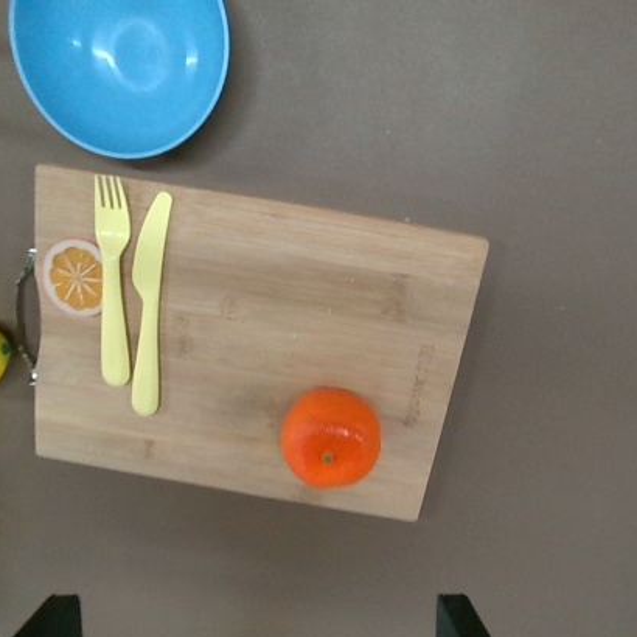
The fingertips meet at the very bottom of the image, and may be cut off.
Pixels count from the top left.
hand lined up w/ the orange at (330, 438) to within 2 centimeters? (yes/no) no
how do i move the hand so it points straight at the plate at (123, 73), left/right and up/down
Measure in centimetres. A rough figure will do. 11 centimeters left, then 25 centimeters up
